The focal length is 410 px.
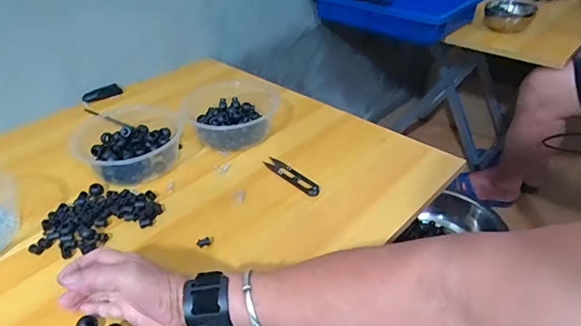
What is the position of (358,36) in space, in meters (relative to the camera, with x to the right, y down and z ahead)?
(0.165, -0.307, 0.992)

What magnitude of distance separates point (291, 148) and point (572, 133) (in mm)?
598

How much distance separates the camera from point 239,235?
457mm

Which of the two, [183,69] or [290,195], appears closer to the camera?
[290,195]

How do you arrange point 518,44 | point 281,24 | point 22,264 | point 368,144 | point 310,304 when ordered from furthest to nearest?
point 281,24 > point 518,44 > point 368,144 > point 22,264 > point 310,304

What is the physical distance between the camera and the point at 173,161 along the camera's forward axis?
55.5 cm

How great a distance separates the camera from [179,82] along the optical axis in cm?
71.5

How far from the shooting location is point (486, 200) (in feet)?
3.473

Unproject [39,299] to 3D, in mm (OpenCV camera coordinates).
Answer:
(-240, 131, 391)

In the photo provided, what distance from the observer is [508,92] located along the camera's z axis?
1091mm

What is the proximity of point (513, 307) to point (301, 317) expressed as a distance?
14.1 cm

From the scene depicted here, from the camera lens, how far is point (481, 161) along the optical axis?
1.141 m

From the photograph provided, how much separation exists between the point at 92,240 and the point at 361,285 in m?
0.307

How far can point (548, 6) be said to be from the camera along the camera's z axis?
2.577ft

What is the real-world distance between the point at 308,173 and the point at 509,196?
0.738 m

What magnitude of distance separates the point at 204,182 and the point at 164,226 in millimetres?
82

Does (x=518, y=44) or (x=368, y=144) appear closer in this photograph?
(x=368, y=144)

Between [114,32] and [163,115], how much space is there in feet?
1.075

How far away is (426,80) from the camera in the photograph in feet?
3.560

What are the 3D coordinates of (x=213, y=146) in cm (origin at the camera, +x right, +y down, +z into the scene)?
(-10.7, -2.2, 57.1)

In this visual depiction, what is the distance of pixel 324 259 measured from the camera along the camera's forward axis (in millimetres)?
318

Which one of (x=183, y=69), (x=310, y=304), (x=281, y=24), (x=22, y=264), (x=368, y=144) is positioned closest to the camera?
(x=310, y=304)

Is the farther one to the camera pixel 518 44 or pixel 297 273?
pixel 518 44
